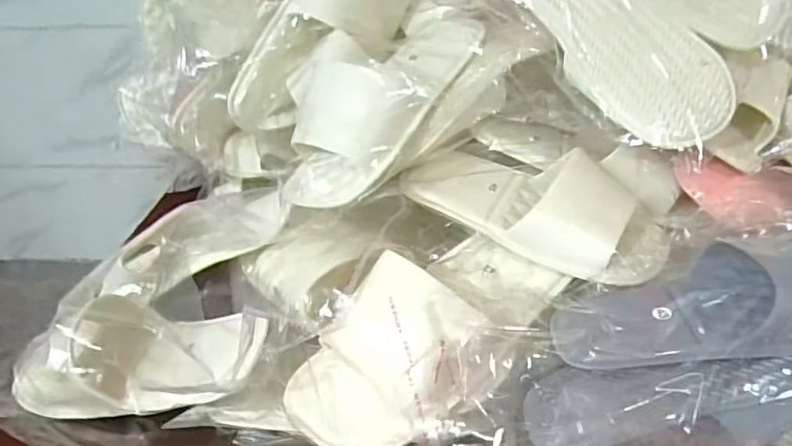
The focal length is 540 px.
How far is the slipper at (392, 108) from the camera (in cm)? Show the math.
Opposite edges: (438, 19), (301, 207)
Actual span across the view ≈ 19.8 cm
Span in pixels = √((438 - 301)² + (207 - 19)²) = 233 px
Depth = focal length × actual span / span in pixels = 540 × 19.8 / 233 = 45.9 cm
